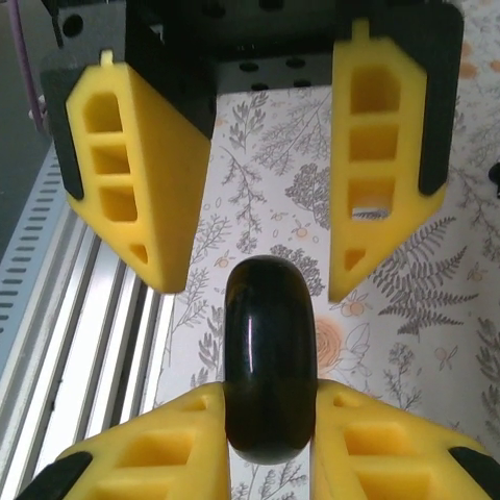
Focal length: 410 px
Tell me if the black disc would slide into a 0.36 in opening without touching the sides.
no
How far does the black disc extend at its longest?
roughly 1.8 in
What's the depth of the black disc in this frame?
roughly 3.2 in
